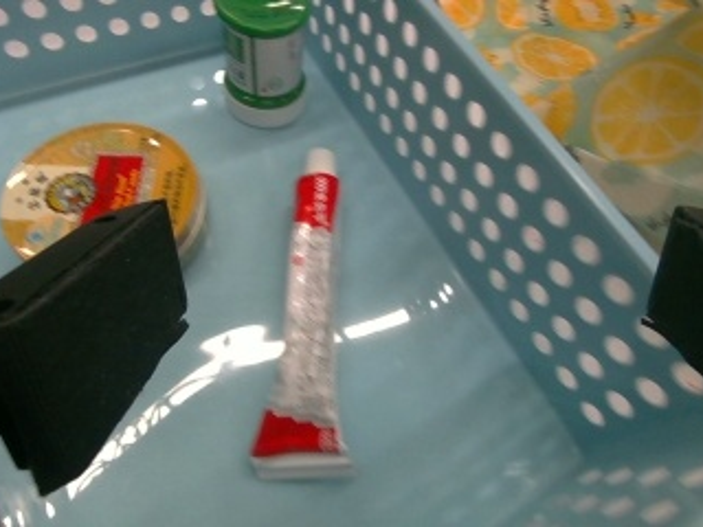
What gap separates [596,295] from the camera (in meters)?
0.143

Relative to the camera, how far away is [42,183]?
0.187 meters

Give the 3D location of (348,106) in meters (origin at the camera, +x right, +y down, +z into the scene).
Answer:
(-0.001, -0.081, 0.246)

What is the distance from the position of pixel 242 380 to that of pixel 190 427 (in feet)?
0.077

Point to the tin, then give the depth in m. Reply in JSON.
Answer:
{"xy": [99, 183], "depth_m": 0.189}

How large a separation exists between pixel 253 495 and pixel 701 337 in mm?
145

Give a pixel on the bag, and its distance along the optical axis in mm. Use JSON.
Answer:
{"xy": [666, 99], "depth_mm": 198}

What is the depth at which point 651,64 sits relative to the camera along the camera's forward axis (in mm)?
200

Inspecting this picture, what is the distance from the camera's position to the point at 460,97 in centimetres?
16.7

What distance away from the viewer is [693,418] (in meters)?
0.126

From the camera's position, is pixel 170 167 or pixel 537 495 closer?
pixel 537 495

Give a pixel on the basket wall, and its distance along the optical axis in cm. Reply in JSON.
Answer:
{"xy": [491, 198], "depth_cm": 17.2}

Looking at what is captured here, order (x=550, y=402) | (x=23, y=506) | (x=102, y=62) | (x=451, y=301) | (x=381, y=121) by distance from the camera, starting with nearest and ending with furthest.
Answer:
(x=23, y=506) < (x=550, y=402) < (x=451, y=301) < (x=381, y=121) < (x=102, y=62)

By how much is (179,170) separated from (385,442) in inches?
5.20

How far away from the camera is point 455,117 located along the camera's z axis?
17.4 centimetres

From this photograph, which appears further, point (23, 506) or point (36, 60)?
point (36, 60)

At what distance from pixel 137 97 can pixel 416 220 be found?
5.95 inches

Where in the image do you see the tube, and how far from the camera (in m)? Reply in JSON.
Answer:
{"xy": [308, 319], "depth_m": 0.172}

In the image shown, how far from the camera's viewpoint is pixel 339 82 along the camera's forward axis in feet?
0.810

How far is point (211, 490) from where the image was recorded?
164mm

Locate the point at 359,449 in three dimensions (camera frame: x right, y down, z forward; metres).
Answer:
(0.003, 0.067, 0.173)
